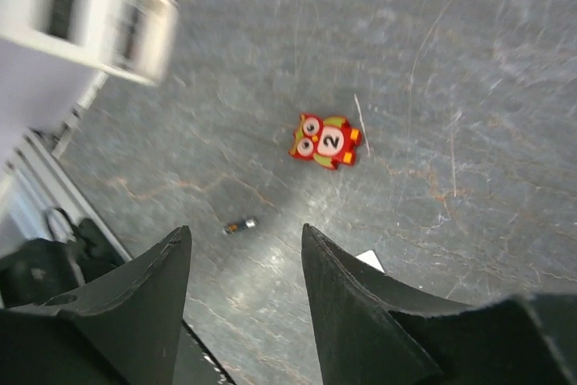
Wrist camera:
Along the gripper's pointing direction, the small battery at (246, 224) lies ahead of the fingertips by 15 cm.
